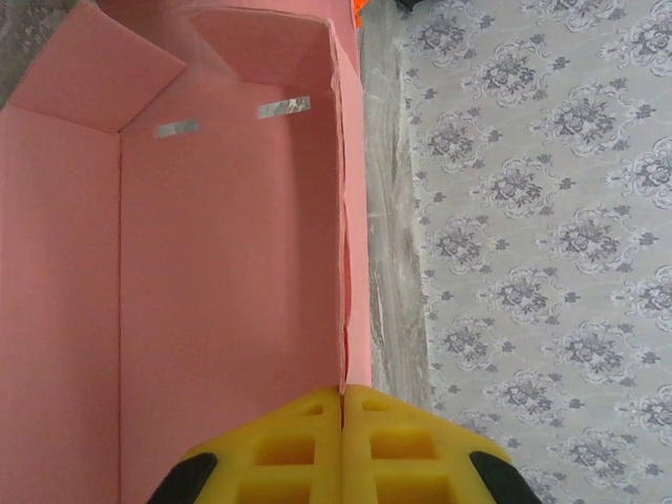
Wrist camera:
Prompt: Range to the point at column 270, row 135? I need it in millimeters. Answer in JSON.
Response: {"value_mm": 138}

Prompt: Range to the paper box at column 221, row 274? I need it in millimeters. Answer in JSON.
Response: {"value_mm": 144}

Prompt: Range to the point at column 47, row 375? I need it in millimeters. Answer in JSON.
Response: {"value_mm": 133}

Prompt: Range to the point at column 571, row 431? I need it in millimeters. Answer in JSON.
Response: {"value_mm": 438}

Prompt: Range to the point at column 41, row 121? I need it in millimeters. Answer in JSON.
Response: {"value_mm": 137}

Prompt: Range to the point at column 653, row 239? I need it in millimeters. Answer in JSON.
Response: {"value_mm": 379}

